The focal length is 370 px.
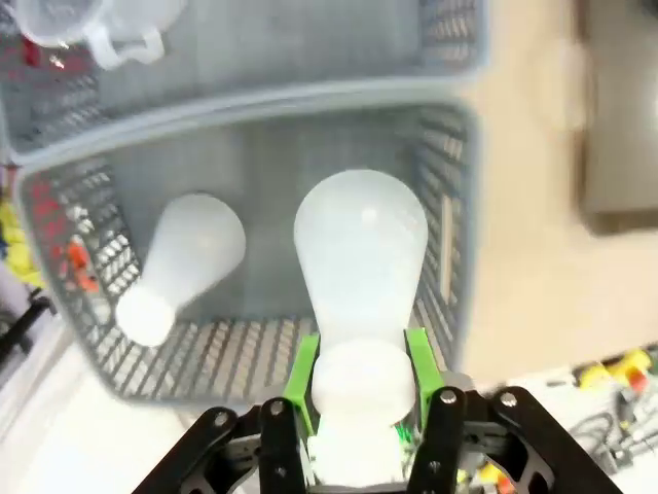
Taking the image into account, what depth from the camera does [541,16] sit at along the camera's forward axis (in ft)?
0.781

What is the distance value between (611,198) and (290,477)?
391mm

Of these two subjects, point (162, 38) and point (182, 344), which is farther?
point (182, 344)

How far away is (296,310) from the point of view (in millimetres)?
378

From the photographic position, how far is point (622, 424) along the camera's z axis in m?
0.660

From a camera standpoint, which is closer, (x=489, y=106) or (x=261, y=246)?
(x=489, y=106)

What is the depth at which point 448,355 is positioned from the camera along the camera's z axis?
26.0cm

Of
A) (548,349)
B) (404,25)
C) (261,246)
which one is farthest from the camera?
(548,349)

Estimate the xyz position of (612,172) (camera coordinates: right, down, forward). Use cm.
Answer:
(28.0, -8.1, 29.5)

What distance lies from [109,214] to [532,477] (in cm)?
36.5

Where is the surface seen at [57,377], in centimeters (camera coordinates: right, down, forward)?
(-112.8, 50.6, 117.2)

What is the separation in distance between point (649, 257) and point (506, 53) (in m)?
0.311

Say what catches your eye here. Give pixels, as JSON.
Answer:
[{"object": "clear measuring cup", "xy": [71, 21]}]

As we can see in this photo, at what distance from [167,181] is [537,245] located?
365 mm

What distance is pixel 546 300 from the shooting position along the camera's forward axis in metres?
0.374

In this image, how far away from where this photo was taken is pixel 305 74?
268 mm

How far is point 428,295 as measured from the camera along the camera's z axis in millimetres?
322

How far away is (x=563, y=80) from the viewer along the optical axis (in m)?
0.263
